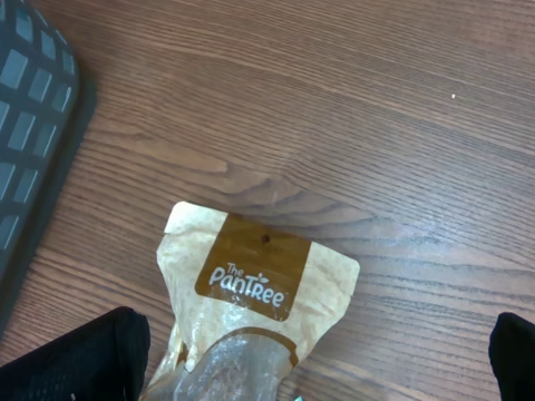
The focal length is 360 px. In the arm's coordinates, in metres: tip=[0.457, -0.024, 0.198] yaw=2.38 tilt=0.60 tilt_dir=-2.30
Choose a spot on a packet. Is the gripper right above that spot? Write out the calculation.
Packet: pixel (261, 284)
Going straight down, the gripper lands at: (320, 281)
Offset right in the image ≈ -0.041 m
Offset up in the image ≈ -0.002 m
Image right, in the arm's axes = (cos(yaw), sin(yaw)) = (cos(2.38), sin(2.38)) = (-0.724, 0.690)
Image up, in the arm's axes = (-sin(yaw), cos(yaw)) = (-0.690, -0.724)
Move = offset right × image right + offset up × image up = -0.041 × (-0.724, 0.690) + (-0.002) × (-0.690, -0.724) = (0.031, -0.027) m
New position = tip + move = (0.457, -0.024) + (0.031, -0.027) = (0.488, -0.051) m
Length of the move = √(0.031² + (-0.027)²) = 0.041 m
Lined up (within 0.02 m)? 0.041 ≥ 0.02, so no
